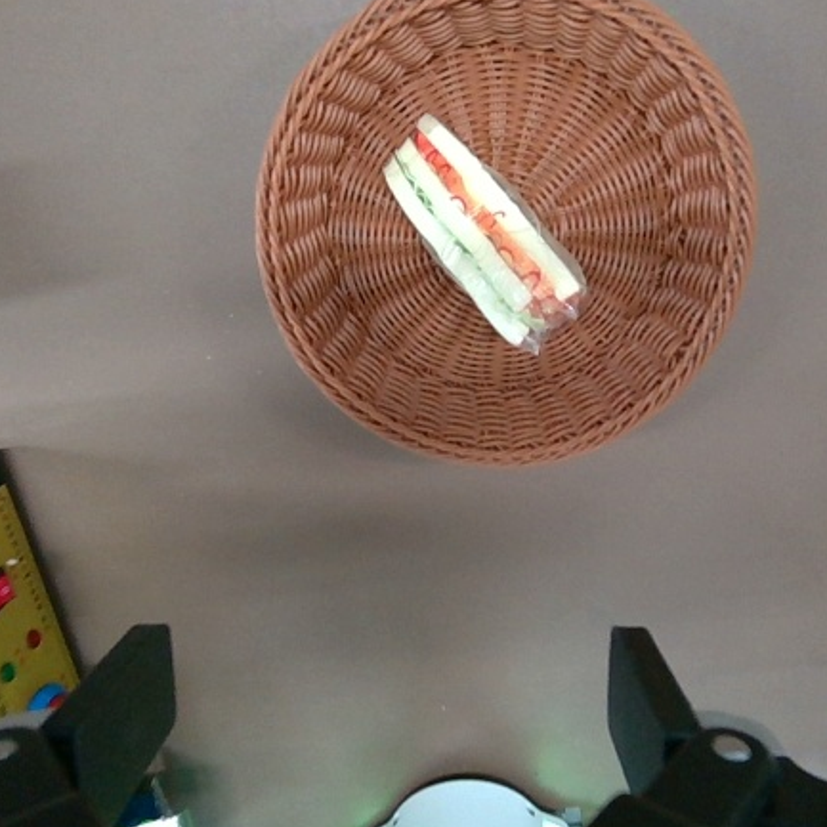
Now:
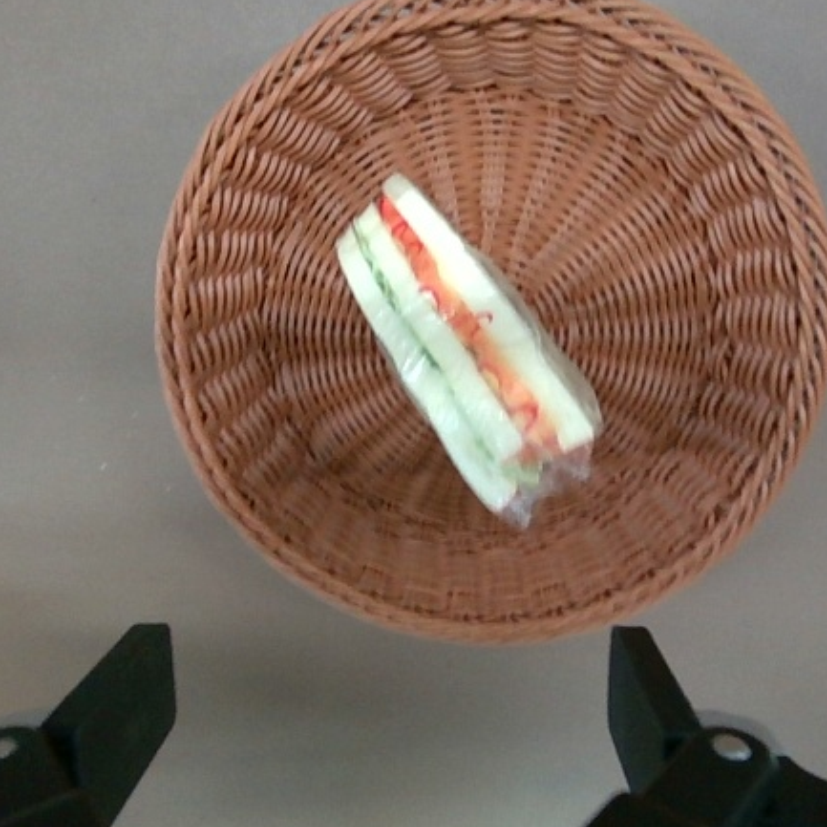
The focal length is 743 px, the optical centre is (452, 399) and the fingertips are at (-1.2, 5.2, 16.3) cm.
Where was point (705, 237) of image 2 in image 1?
[660, 148]
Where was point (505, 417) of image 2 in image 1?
[518, 281]
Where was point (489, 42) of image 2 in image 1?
[491, 11]
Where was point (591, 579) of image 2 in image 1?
[586, 414]
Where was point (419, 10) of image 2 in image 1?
out of view
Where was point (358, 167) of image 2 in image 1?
[395, 110]
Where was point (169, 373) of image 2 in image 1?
[267, 274]
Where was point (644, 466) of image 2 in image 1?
[623, 329]
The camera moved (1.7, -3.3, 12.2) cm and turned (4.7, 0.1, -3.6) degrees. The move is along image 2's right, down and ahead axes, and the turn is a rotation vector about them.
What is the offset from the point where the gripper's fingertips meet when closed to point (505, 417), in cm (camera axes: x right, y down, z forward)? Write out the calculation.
Same point in image 1: (518, 281)
Lens distortion: small
With the camera's turn undone = (518, 281) rotated by (-4.7, -0.1, 3.6) degrees = (521, 347)
Shift in y = 347 - 417 = -70 px
Pixels from centre = 347 - 399 = -52 px
Depth = (focal length * move down - pixels from centre * move ahead) / shift = (743 * (-3.3) - (-52) * 12.2) / (-70) = (-2451.9 - (-634.4)) / (-70) = -1817.5 / (-70) = 26.0 cm
Right of the camera = (x - centre x) * depth / focal length = (505 - 452) * 26.0 / 743 = 1.9 cm
Down from the camera = (y - centre y) * depth / focal length = (417 - 399) * 26.0 / 743 = 0.6 cm
From the fingertips = (right, down, depth) - fingertips = (1.9, 0.6, 26.0) - (-1.2, 5.2, 16.3) = (3.1, -4.6, 9.7) cm
If I closed now, would that point be between the fingertips? no
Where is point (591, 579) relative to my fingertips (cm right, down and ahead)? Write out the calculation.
Same point in image 1: (586, 414)
Lens distortion: small
With the camera's turn undone = (586, 414) rotated by (-4.7, -0.1, 3.6) degrees = (582, 484)
Shift in y = 484 - 579 = -95 px
Pixels from centre = 484 - 399 = 85 px
Depth = (focal length * move down - pixels from centre * move ahead) / shift = (743 * (-3.3) - 85 * 12.2) / (-95) = (-2451.9 - 1037) / (-95) = -3488.9 / (-95) = 36.7 cm
Right of the camera = (x - centre x) * depth / focal length = (591 - 452) * 36.7 / 743 = 6.9 cm
Down from the camera = (y - centre y) * depth / focal length = (579 - 399) * 36.7 / 743 = 8.9 cm
From the fingertips = (right, down, depth) - fingertips = (6.9, 8.9, 36.7) - (-1.2, 5.2, 16.3) = (8.1, 3.7, 20.4) cm
If I closed now, would that point be between the fingertips? no
